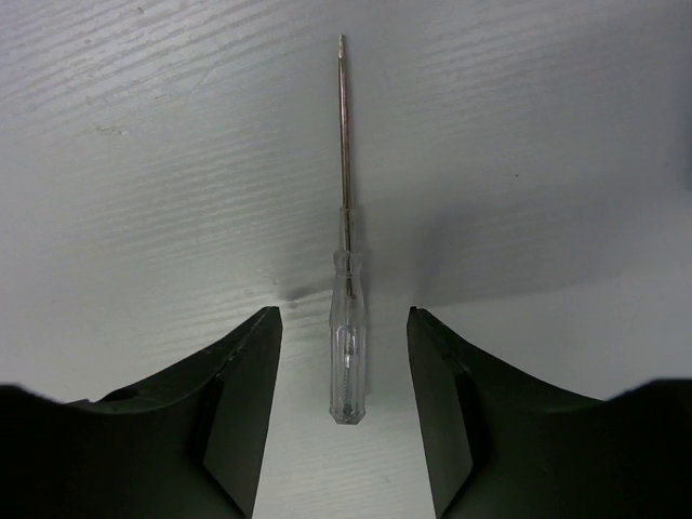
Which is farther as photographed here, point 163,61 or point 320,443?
point 320,443

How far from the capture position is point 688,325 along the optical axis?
5.98 inches

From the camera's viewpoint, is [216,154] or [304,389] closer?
[216,154]

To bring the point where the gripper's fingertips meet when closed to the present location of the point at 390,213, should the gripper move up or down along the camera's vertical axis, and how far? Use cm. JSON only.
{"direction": "up", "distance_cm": 3.5}

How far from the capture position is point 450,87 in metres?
0.126

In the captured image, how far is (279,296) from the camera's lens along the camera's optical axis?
0.515 feet

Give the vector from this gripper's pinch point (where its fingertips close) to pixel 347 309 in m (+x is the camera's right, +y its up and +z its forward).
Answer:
(0.002, 0.002, 0.008)

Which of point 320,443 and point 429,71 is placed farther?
point 320,443

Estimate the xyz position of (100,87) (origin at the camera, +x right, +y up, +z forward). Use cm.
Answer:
(-7.6, 5.3, 13.2)

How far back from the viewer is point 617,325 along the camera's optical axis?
0.504 ft

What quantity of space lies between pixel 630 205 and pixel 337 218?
9.5cm

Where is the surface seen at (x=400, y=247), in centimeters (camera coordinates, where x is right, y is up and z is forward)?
(2.0, 0.4, 14.7)

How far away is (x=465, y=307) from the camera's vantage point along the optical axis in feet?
0.506

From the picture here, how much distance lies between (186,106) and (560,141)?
11.6cm

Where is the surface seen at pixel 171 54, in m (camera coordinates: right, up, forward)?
(-0.051, 0.061, 0.127)

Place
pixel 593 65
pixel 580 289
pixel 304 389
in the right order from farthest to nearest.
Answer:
pixel 304 389 > pixel 580 289 > pixel 593 65

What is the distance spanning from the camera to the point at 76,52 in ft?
0.420

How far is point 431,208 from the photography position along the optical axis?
0.140 meters

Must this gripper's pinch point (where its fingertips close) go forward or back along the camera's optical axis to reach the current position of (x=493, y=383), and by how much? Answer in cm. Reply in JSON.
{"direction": "back", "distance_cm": 6.9}

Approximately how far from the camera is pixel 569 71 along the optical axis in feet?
0.400

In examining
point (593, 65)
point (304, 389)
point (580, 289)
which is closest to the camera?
point (593, 65)

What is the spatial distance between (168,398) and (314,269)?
8.6 cm

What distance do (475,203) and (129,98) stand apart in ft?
0.378

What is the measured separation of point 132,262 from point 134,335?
0.033m

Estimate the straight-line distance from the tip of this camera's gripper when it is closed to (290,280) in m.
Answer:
0.023

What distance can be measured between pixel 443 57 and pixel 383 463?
0.533 feet

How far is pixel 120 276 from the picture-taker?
6.21 inches
